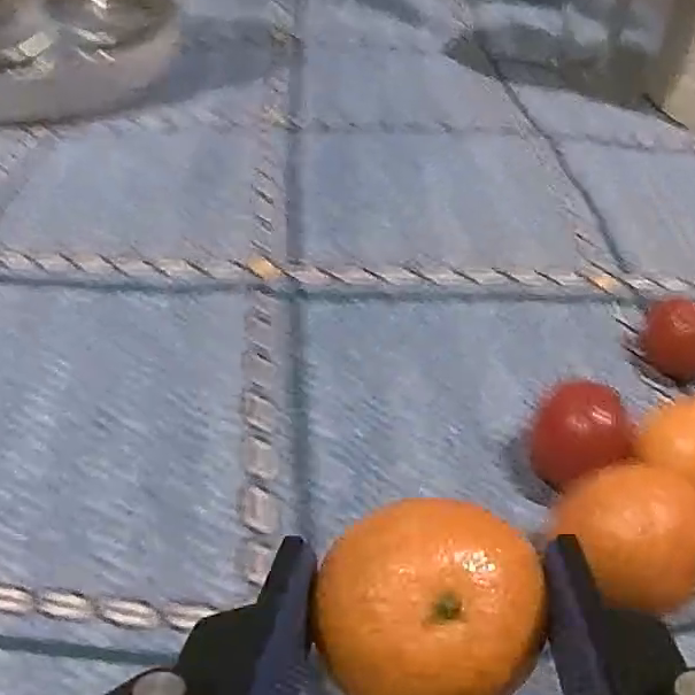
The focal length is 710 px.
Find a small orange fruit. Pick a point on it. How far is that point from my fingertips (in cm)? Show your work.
Where the fingertips would meet: at (427, 556), depth ~ 13.1 cm
Small orange fruit: at (426, 592), depth ~ 10.3 cm
Forward = object depth - fingertip depth = 10.3 - 13.1 = -2.8 cm
Right of the fingertips ~ 0.0 cm
Down from the fingertips ~ -0.2 cm
Total distance = sqrt(forward**2 + right**2 + down**2) = sqrt((-2.8)**2 + 0.0**2 + (-0.2)**2) = 2.8 cm
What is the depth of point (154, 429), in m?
0.186
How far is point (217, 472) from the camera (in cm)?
18.0
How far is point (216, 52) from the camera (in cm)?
40.1
